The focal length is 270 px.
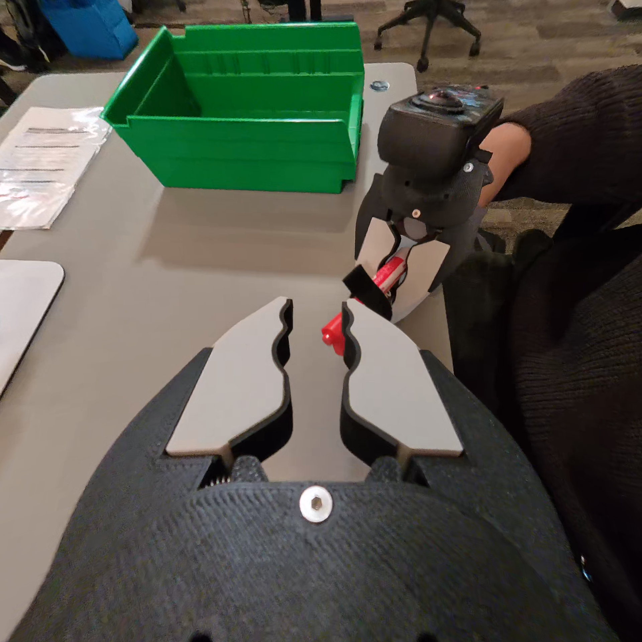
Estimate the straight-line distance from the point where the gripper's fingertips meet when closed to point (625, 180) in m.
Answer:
0.331

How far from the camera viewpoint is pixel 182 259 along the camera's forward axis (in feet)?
1.132

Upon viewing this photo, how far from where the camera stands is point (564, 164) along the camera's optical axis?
24.9 centimetres

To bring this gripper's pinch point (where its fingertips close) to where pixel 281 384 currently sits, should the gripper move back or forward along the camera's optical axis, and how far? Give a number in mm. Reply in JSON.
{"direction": "back", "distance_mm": 64}

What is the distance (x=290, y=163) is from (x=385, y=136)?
0.241m

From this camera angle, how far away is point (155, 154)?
34.4 cm

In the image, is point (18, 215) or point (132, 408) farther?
point (18, 215)

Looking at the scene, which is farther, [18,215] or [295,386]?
[18,215]

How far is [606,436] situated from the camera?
208mm

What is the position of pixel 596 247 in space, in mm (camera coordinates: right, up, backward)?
(315, 83, -308)

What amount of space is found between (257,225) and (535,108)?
0.309m

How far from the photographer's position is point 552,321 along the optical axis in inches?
10.65

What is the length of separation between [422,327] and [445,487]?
250 millimetres

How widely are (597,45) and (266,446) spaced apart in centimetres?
303.9

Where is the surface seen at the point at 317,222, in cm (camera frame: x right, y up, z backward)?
(-0.5, 13.1, -35.8)

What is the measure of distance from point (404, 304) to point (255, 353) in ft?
0.581

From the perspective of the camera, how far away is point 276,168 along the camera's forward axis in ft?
1.130

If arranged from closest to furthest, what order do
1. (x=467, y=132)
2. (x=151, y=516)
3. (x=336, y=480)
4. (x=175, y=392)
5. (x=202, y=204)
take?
(x=151, y=516), (x=175, y=392), (x=467, y=132), (x=336, y=480), (x=202, y=204)

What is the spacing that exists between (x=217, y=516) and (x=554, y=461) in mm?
296

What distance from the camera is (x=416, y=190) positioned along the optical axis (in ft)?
0.669

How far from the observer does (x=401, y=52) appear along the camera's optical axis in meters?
1.831

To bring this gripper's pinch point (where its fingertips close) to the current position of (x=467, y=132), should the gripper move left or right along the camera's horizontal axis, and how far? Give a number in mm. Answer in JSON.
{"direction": "right", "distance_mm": 66}

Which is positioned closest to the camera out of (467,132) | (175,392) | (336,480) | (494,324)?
(175,392)

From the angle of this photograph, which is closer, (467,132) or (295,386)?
(467,132)

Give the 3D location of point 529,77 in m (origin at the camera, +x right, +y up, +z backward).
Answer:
(1.267, 1.481, -1.640)

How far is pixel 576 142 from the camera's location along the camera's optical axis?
0.782ft

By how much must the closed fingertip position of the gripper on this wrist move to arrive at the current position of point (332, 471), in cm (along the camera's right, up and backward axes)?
(1.2, -14.3, -9.5)
